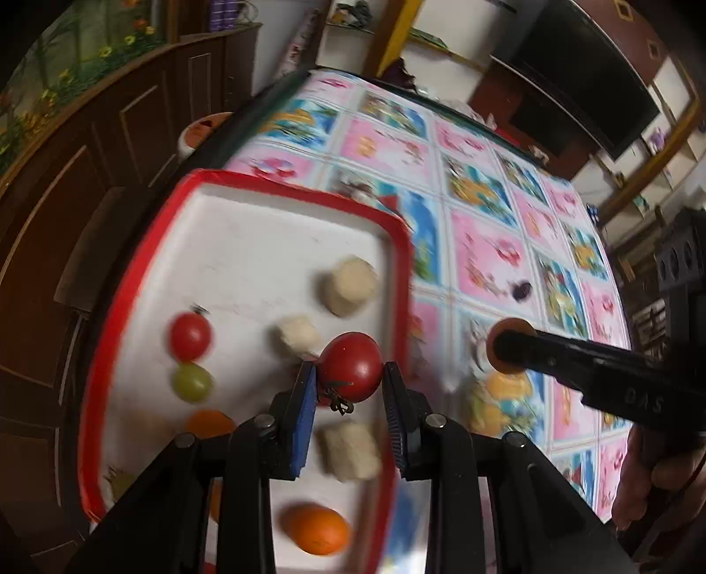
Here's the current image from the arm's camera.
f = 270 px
Q1. Hey, which is nearer the camera, the red-rimmed tray or the green grape?
A1. the green grape

Q2. Width of the red tomato please.
A2. 3 cm

Q3. Estimate, in the real 3D scene, the distance from the green grape near column 192, row 382 to the red tomato near column 351, row 367.
A3. 10 cm

